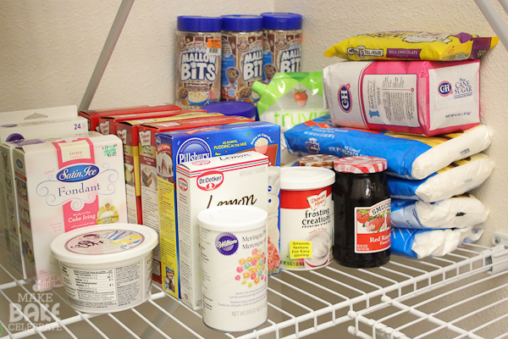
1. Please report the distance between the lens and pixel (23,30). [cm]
around 106.1 cm
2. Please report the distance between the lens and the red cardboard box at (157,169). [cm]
around 85.0 cm
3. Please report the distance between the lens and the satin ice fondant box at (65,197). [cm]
around 85.5 cm
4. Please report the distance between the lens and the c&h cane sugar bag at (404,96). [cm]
around 94.9 cm
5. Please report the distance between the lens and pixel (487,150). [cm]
around 100.6 cm
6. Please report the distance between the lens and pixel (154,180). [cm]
around 86.2 cm
